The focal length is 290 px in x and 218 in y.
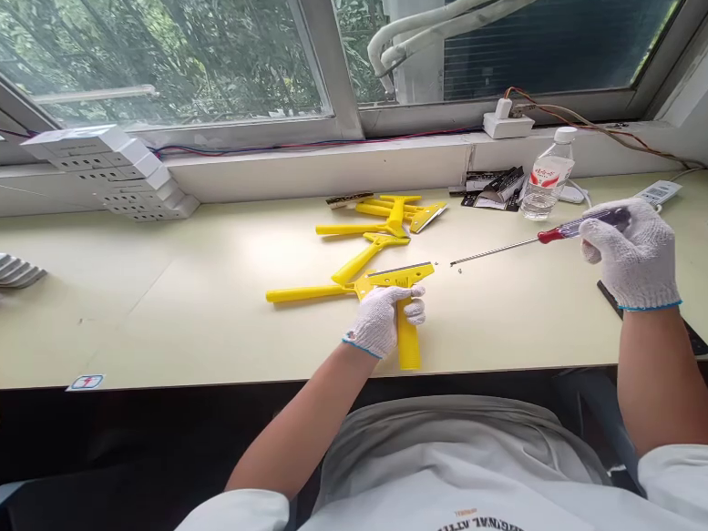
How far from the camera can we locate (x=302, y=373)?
0.488 meters

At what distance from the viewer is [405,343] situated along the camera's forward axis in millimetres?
381

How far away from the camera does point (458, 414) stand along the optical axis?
0.432 m

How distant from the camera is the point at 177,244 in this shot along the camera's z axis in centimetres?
75.3

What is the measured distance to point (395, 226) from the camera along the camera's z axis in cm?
58.6

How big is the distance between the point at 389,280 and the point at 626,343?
306 millimetres

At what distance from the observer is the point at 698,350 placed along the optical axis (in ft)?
0.988

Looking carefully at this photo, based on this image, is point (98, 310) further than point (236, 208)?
No

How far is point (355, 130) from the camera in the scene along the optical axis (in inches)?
27.13

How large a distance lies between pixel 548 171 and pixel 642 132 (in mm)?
342

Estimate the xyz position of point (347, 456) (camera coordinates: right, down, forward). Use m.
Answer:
(-0.006, 0.401, 0.460)

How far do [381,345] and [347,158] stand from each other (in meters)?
0.563

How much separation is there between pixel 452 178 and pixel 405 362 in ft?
1.940

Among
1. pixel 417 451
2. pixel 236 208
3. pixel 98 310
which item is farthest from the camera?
pixel 236 208

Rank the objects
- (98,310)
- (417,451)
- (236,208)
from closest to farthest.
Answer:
(417,451)
(98,310)
(236,208)

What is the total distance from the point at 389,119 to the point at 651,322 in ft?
2.407

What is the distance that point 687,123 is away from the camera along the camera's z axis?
19.83 inches

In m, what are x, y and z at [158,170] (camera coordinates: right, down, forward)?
(-0.420, -0.278, 0.752)

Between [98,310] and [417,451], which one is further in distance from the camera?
[98,310]

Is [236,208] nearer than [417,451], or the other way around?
[417,451]

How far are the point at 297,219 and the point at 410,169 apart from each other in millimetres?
317

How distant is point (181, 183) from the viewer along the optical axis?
840mm

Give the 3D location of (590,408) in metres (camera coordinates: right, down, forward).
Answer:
(0.396, 0.321, 0.412)
